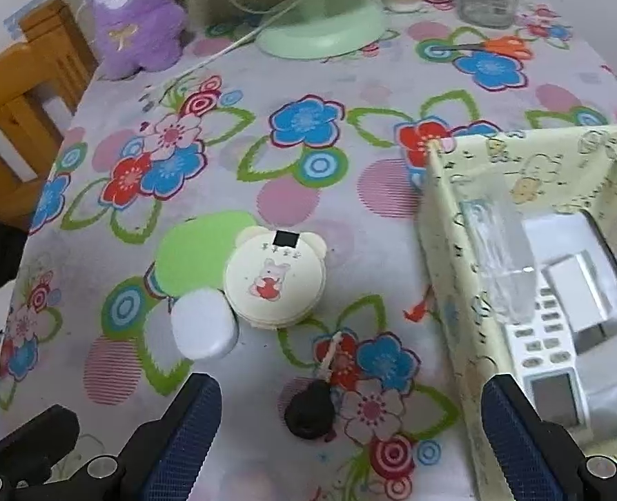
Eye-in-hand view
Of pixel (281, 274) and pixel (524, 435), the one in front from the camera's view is pixel (524, 435).
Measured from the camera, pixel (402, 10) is 51.7cm away.
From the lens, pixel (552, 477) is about 6.4cm away.
